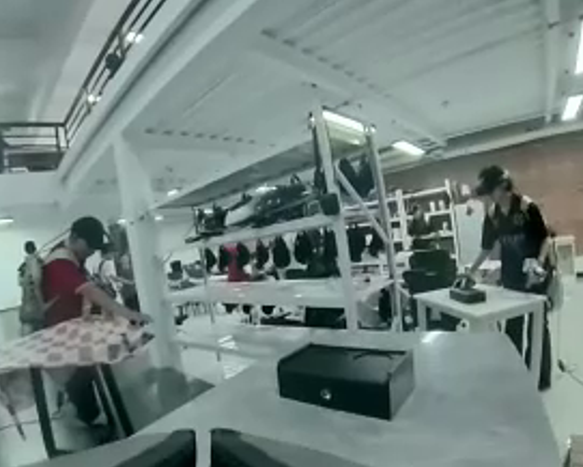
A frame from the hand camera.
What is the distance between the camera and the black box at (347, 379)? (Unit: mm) The black box at (347, 379) sits about 566 mm away.
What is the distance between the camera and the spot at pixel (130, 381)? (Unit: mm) The spot at pixel (130, 381) sits about 2560 mm away.
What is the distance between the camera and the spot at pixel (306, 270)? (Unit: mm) The spot at pixel (306, 270) sits about 2643 mm away.
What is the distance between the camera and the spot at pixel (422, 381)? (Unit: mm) The spot at pixel (422, 381) sits about 654 mm away.
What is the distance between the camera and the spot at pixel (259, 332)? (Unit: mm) The spot at pixel (259, 332) sits about 2614 mm away.
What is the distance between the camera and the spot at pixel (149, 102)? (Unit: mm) The spot at pixel (149, 102) sits about 2450 mm away.
